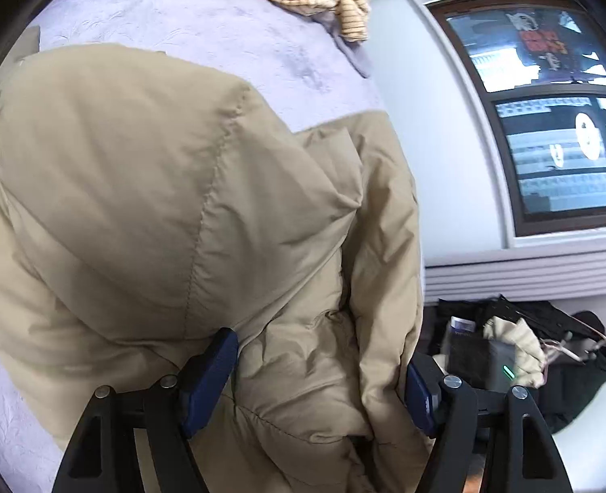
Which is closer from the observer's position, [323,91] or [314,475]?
[314,475]

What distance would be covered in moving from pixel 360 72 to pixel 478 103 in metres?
0.666

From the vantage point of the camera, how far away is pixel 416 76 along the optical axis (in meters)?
0.886

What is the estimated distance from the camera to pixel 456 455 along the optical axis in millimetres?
34

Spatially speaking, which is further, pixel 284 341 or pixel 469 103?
pixel 469 103

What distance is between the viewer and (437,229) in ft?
3.360

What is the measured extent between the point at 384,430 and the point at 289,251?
0.275 ft

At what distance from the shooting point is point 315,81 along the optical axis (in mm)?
392

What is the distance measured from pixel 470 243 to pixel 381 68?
952mm

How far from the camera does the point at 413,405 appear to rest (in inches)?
2.68

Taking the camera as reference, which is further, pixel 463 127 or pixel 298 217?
pixel 463 127

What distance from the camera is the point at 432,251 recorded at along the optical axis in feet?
3.496

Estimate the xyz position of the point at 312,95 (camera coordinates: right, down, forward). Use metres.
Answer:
(0.014, -0.263, 0.378)

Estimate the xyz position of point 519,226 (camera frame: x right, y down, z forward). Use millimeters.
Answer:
(952, -112, 791)

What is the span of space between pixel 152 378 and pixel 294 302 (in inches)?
3.15

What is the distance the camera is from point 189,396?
0.060 m

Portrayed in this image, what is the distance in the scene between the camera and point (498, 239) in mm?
849
